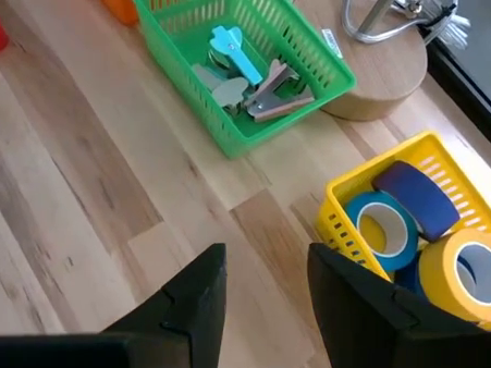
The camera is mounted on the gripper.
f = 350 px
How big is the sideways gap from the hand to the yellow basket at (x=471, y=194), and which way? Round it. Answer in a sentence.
Measured sideways from the fingers, the position of the yellow basket at (x=471, y=194) is 6 inches to the right.
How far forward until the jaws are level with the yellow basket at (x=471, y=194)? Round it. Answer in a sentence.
The forward offset of the yellow basket at (x=471, y=194) from the gripper's fingertips along the tool axis is 6 inches.
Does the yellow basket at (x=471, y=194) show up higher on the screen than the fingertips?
Yes.
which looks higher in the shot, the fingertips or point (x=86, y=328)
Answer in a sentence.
The fingertips are higher in the shot.
